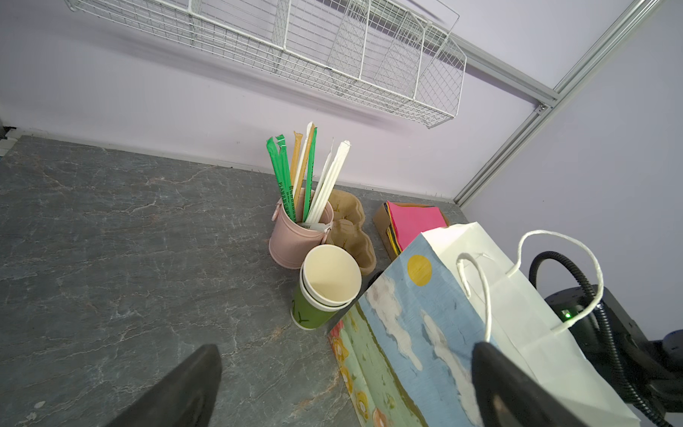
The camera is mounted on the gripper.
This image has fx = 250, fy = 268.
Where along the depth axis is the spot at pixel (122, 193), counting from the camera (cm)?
approx. 44.8 centimetres
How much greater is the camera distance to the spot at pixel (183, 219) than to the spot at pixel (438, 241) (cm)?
approx. 18.6 centimetres
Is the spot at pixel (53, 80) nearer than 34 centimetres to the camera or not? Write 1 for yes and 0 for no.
0
